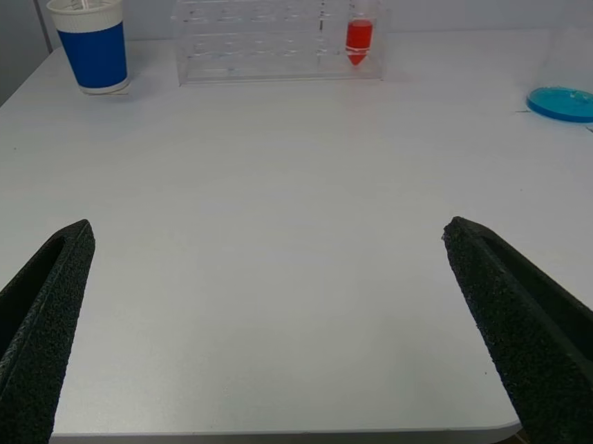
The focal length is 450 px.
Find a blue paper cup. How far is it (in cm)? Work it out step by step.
Position in the image: (88, 50)
Edges: (64, 48), (123, 43)
Span in the image = √((123 − 64)² + (48 − 43)²) = 59 px
True span ≈ 6.4 cm
Distance = focal length × true span / span in the image = 450 × 6.4 / 59 = 48.8 cm
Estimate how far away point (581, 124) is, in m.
0.415
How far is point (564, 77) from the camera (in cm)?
43.6
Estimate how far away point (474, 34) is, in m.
0.627
